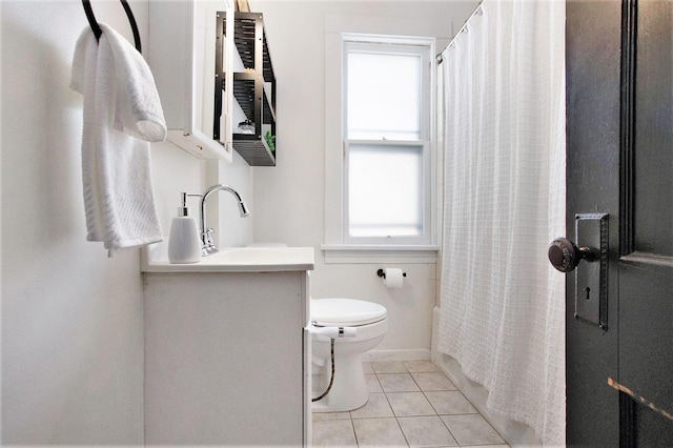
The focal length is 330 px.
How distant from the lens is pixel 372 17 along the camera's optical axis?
205cm

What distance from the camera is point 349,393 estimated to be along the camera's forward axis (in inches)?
61.5

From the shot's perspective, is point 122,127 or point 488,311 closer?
point 122,127

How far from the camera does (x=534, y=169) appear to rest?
1137mm

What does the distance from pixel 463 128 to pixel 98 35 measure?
1521mm

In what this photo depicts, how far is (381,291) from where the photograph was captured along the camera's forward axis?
6.86ft

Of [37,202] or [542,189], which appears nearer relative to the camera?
[37,202]

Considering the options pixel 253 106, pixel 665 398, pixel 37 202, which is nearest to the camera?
pixel 665 398

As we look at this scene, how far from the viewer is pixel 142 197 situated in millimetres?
641

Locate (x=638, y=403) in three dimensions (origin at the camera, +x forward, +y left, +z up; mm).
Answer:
(397, -366, -217)

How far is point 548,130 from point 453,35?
1.35 meters

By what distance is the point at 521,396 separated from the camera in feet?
3.88

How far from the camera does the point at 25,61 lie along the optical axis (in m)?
0.50

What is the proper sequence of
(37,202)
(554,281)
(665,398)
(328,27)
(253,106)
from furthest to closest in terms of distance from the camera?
(328,27), (253,106), (554,281), (37,202), (665,398)

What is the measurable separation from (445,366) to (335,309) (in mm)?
823

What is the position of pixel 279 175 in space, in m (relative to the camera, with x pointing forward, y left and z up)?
(2.06, 0.36, 0.31)

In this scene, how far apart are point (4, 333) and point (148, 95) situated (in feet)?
1.40

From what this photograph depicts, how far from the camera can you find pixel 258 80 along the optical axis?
132 centimetres

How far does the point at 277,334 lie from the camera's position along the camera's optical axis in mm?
873

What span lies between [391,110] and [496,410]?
5.76 ft

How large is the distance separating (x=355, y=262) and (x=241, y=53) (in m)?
1.30

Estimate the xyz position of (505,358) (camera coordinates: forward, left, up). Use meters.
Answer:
(1.21, -0.62, -0.49)

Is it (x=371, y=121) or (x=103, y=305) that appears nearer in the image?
(x=103, y=305)
